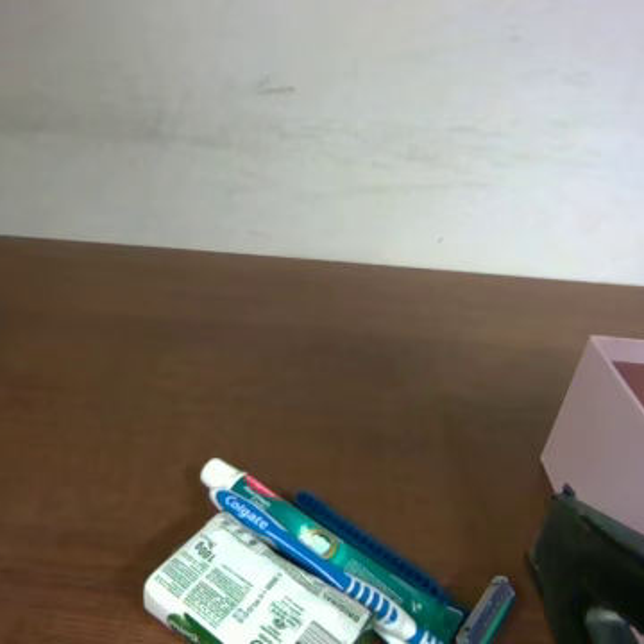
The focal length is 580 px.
Prompt: Would moving the gripper leftward in the image take it from the blue toothbrush located at (263,525) toward the toothpaste tube located at (387,587)?
Options: no | yes
Response: no

Prompt: If someone behind the camera can't find the blue toothbrush located at (263,525), should I say check to the right or left of the toothpaste tube located at (387,587)?
Options: left | right
Response: left

